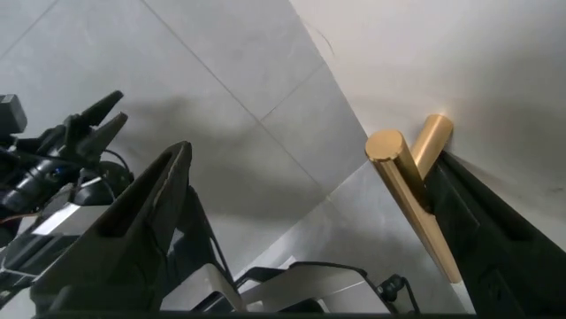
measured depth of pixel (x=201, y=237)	25 in
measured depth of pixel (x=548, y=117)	7 in
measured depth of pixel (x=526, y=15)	6 in
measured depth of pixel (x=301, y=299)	28 in
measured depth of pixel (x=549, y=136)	7 in
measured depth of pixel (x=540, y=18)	6 in
